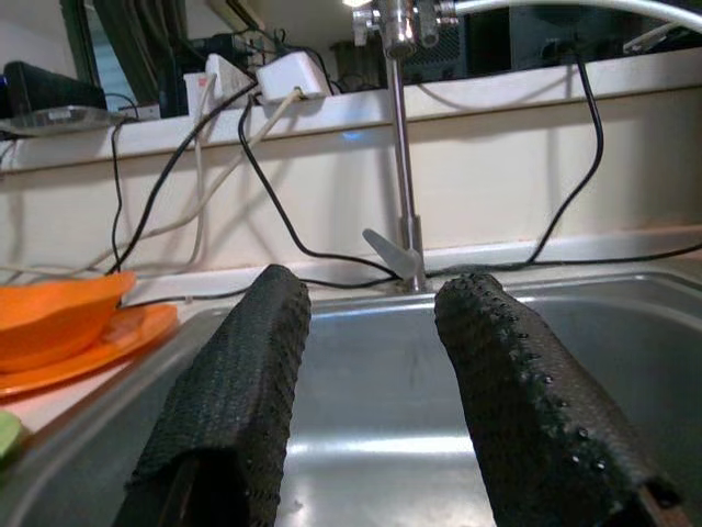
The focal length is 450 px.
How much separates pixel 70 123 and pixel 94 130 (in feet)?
0.111

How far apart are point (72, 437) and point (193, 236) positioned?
1.119 feet

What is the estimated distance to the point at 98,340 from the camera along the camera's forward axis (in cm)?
46.1

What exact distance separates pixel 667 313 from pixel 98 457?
47.7cm

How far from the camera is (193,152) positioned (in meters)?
0.571

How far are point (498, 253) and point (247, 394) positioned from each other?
54.3 centimetres

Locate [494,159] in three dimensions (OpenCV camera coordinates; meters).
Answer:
(0.181, -0.124, 0.551)

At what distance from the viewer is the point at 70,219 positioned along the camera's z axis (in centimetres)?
61.1

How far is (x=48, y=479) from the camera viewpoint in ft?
0.867

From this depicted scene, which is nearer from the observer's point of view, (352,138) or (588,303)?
(588,303)

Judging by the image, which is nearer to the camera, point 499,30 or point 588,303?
point 588,303

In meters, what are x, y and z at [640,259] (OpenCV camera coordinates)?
(0.355, 0.001, 0.535)

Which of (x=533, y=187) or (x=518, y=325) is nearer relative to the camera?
(x=518, y=325)

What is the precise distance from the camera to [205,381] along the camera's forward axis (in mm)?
65

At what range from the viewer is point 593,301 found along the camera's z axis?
0.448 meters

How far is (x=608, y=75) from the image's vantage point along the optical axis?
491 mm

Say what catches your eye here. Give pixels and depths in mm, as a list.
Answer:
- faucet (400, 144): 493 mm
- basin (373, 407): 512 mm

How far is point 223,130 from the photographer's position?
1.781 ft
